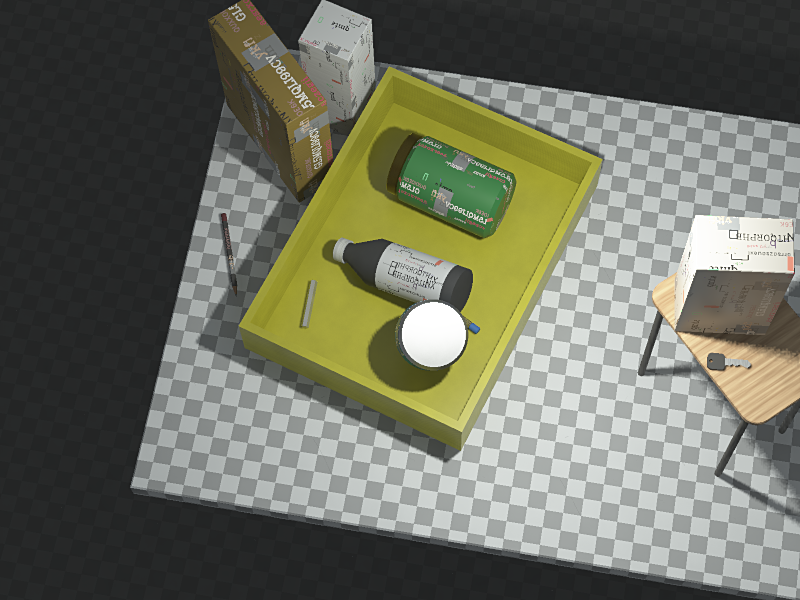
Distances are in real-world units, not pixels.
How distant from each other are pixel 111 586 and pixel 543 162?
3.388 feet

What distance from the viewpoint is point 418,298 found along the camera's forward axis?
2130mm

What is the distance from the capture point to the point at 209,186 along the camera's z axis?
225.7cm

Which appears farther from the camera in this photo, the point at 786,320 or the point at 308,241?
the point at 308,241

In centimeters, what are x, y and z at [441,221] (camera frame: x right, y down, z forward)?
(5.3, -10.0, 223.0)

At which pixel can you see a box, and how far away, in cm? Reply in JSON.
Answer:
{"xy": [733, 274], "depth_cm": 176.1}

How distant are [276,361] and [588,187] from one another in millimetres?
444

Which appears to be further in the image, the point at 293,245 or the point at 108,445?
the point at 108,445

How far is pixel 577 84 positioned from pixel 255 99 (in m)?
1.08

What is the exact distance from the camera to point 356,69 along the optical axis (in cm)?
214.5

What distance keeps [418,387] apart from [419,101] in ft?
1.25

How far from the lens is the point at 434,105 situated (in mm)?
2247

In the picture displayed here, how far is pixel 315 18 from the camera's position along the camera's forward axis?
6.937 ft

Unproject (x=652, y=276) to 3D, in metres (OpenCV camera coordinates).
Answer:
(0.319, -0.030, 2.199)

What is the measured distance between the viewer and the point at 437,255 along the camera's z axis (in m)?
2.21

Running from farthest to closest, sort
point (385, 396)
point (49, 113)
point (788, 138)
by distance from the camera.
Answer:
point (49, 113)
point (788, 138)
point (385, 396)

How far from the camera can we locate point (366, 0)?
3152 millimetres

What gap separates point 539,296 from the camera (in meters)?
2.18
